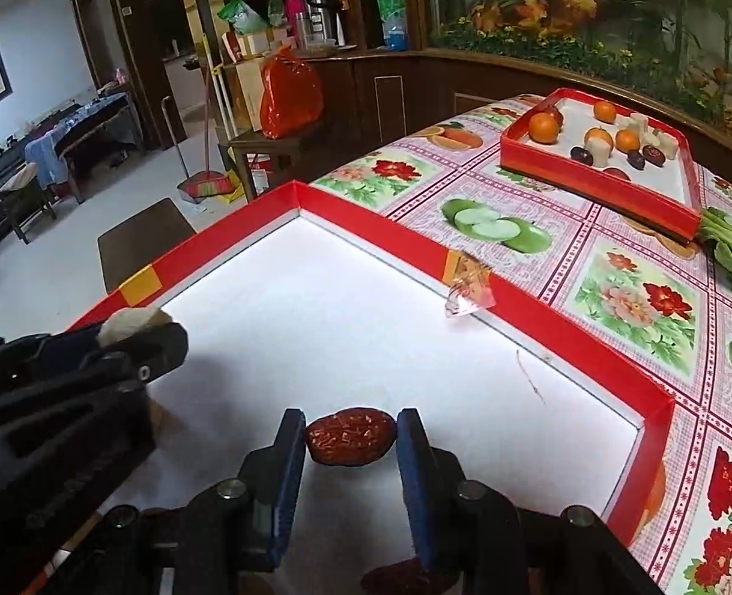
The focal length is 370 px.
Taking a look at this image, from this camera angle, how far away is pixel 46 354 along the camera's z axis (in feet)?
0.32

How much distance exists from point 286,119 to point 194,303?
48.29 inches

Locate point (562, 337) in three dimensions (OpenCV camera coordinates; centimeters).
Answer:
(9.2, 1.7, 15.5)

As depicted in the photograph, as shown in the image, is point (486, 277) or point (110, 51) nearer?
point (486, 277)

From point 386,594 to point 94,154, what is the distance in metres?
4.19

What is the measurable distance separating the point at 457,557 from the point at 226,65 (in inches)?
79.81

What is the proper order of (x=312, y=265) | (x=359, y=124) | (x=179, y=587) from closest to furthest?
(x=179, y=587) → (x=312, y=265) → (x=359, y=124)

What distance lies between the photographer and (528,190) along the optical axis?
292 mm

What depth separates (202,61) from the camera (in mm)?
1604

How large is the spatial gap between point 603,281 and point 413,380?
0.15 m

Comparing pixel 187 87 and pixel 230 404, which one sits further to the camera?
pixel 187 87

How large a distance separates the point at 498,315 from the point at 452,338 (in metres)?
0.03

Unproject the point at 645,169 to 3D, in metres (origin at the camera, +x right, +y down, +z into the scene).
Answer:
(0.319, -0.154, 0.315)

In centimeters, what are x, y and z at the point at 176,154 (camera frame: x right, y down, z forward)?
(-165.6, -130.9, 280.4)

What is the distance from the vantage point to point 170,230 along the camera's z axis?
2.786 feet

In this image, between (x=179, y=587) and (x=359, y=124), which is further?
(x=359, y=124)

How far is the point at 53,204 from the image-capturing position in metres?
2.66

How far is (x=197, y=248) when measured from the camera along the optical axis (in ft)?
0.70

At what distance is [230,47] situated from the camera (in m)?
1.44

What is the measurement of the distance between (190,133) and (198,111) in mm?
662

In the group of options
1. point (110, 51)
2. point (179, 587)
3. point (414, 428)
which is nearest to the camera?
point (179, 587)

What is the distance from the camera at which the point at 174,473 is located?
13.4 cm

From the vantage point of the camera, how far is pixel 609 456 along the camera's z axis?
0.13 m
